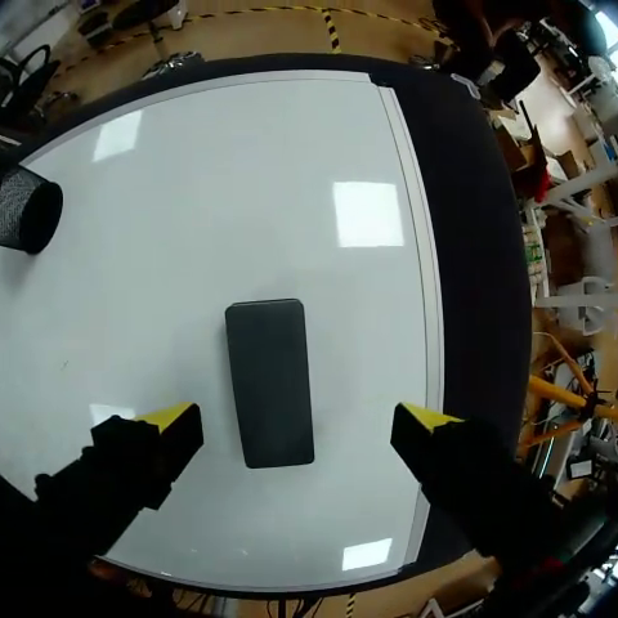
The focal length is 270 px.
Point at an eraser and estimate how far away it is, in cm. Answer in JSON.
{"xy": [271, 381], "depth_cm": 15.8}
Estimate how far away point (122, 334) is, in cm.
19.4
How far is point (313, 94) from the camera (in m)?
0.20
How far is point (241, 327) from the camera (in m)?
0.16
